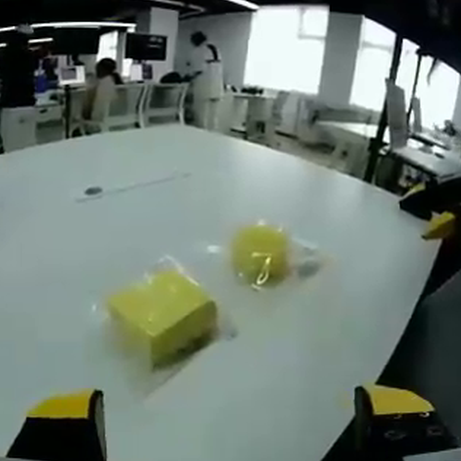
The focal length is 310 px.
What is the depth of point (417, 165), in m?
0.816
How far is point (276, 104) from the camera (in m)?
4.477
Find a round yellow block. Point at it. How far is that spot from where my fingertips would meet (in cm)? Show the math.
Where the fingertips would meet: pixel (223, 367), depth: about 12.4 cm
Round yellow block: pixel (260, 253), depth: about 39.2 cm
Ahead = object depth - fingertip depth = 39.2 - 12.4 = 26.8 cm
Right of the fingertips: about 4.2 cm
Down from the fingertips: about -4.4 cm
Total distance = sqrt(ahead^2 + right^2 + down^2) = sqrt(26.8^2 + 4.2^2 + (-4.4)^2) = 27.5 cm
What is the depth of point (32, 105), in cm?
212.5
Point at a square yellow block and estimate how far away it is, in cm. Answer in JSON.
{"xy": [161, 312], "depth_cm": 27.5}
